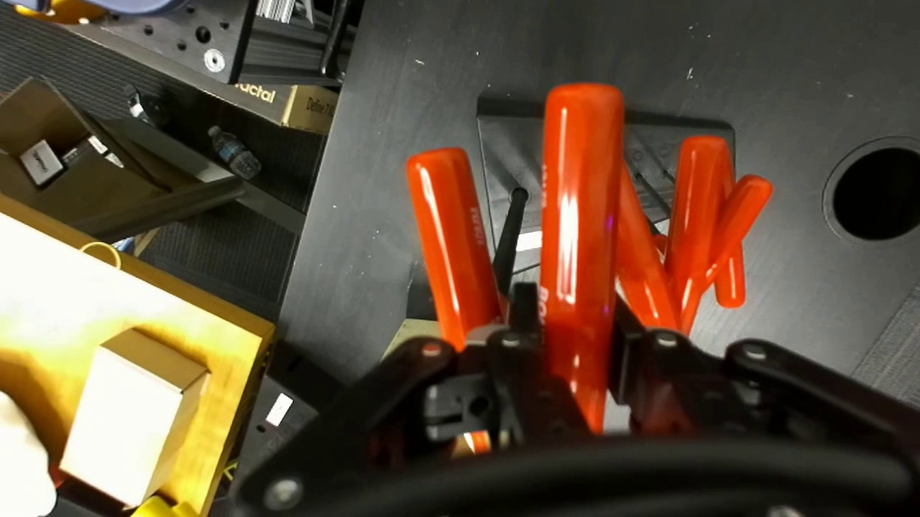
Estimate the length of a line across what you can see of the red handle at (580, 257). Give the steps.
Real span ≈ 1.9 cm
Edge pixels: (541, 256), (613, 259)
Span in pixels = sqrt((613 - 541)^2 + (259 - 256)^2) = 72 px
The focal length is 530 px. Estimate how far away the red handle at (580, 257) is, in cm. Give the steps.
Depth = focal length * real span / span in pixels = 530 * 1.9 / 72 = 14.0 cm
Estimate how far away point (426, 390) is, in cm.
11.2
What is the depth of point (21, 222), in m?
0.506
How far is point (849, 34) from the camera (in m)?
0.390
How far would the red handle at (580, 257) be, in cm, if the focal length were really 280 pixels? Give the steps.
Depth = focal length * real span / span in pixels = 280 * 1.9 / 72 = 7.4 cm
